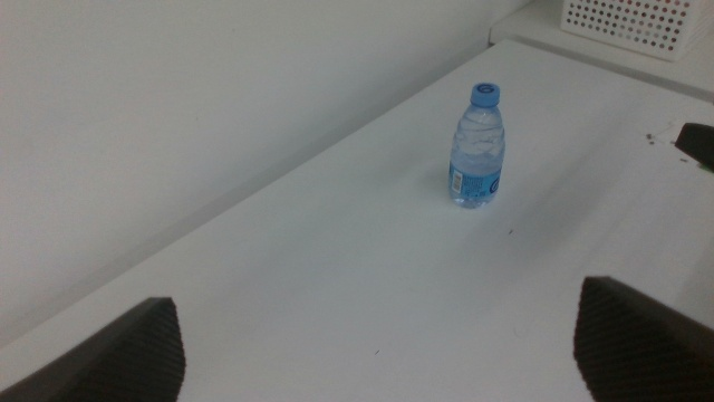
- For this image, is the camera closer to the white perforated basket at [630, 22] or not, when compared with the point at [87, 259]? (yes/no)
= no
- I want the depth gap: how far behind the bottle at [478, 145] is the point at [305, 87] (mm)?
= 118
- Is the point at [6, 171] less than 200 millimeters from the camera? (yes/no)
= no
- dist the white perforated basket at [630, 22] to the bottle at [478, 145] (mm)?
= 478
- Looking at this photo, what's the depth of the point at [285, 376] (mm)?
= 498
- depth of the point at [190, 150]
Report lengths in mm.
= 641
